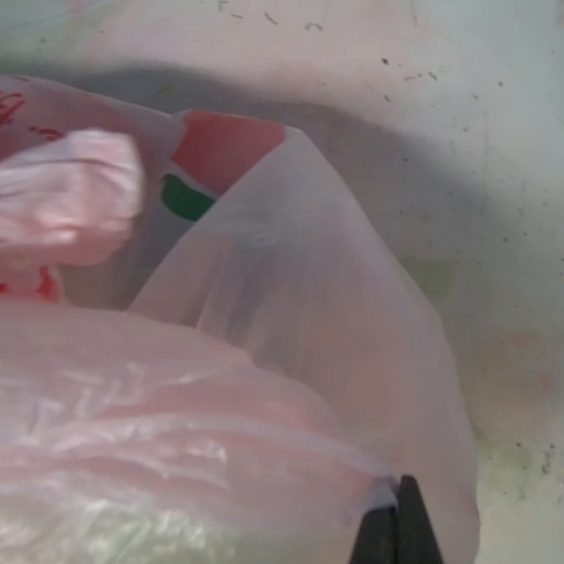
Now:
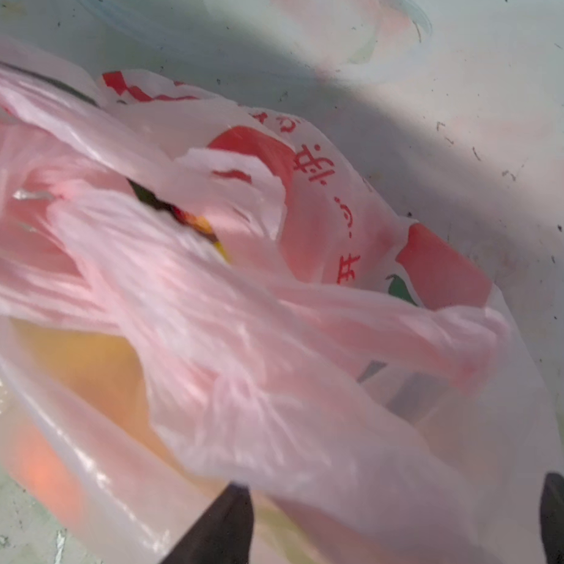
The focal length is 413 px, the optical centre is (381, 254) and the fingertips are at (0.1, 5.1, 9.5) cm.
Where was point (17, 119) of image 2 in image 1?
out of view
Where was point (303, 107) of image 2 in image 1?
[65, 46]
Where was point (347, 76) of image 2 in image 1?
out of view
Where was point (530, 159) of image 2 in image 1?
[333, 0]
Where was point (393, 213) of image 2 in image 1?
[159, 113]
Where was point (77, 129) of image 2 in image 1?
out of view
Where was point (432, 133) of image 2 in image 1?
[216, 15]
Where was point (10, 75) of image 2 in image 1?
out of view
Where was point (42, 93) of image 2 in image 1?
out of view
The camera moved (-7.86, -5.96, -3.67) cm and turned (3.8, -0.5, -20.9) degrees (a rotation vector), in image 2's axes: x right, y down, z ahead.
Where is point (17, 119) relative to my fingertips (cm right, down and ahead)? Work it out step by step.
In image 1: out of view, so can't triangulate
Estimated depth ≈ 12.1 cm
Right of the camera ≈ -10.7 cm
Down from the camera ≈ -3.7 cm
Offset = (right, down, depth) - fingertips = (-10.7, -3.7, 12.1) - (0.1, 5.1, 9.5) = (-10.8, -8.8, 2.6) cm
Is that point where the fingertips would close? no
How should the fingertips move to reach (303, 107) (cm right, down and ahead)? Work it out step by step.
In image 1: (65, 46)
Lens distortion: small
Without the rotation = (65, 46) rotated by (-3.8, 0.5, 20.9) degrees = (168, -13)
Parallax in x = 168 - 303 = -135 px
Pixels from centre = 168 - 381 = -213 px
Depth = (focal length · move right - pixels from centre · move ahead) / parallax = (413 · (-7.86) - (-213) · (-3.67)) / (-135) = (-3246.18 - 781.71) / (-135) = -4027.89 / (-135) = 29.8 cm
Right of the camera ≈ -5.7 cm
Down from the camera ≈ -10.0 cm
Offset = (right, down, depth) - fingertips = (-5.7, -10.0, 29.8) - (0.1, 5.1, 9.5) = (-5.8, -15.1, 20.3) cm
Is that point where the fingertips would close? no
